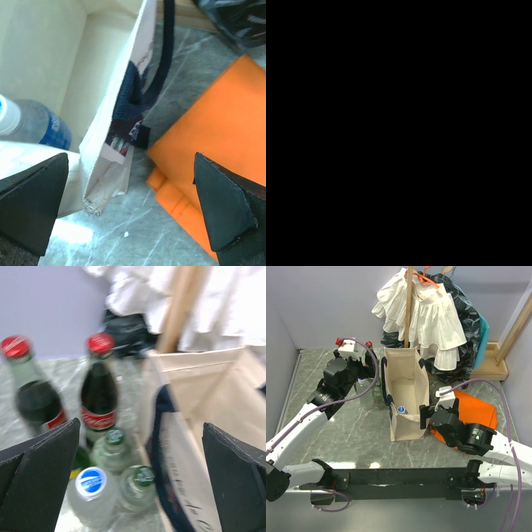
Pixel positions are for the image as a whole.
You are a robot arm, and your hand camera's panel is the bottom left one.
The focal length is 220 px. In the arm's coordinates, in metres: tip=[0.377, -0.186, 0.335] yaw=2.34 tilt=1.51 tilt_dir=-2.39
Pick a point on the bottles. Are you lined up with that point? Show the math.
Bottles: at (111, 455)
Where the gripper would land, going straight down: (116, 496)
Gap right in the picture ≈ -0.014 m
Gap up in the picture ≈ 0.050 m
Picture right, in the arm's axes = (cos(yaw), sin(yaw)) = (cos(2.34), sin(2.34)) = (-0.696, 0.718)
Picture up, in the arm's axes = (-sin(yaw), cos(yaw)) = (-0.718, -0.696)
Move = gap right × picture right + gap up × picture up = -0.014 × (-0.696, 0.718) + 0.050 × (-0.718, -0.696) = (-0.026, -0.045) m
Target = tip + move = (0.377, -0.186) + (-0.026, -0.045) = (0.351, -0.231) m
Length of the move = √((-0.026)² + (-0.045)²) = 0.052 m
Lined up (within 0.02 m)? 0.052 ≥ 0.02, so no
